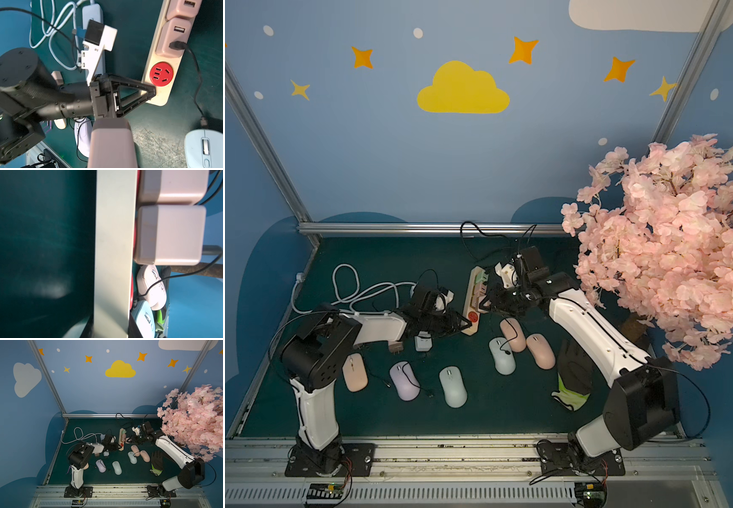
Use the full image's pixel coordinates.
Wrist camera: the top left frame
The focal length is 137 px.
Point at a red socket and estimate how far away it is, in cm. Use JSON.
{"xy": [161, 74], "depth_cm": 21.0}
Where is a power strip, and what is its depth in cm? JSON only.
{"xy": [165, 94], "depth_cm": 22.1}
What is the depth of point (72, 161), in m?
0.46
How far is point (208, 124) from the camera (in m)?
0.21
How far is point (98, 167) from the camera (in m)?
0.07
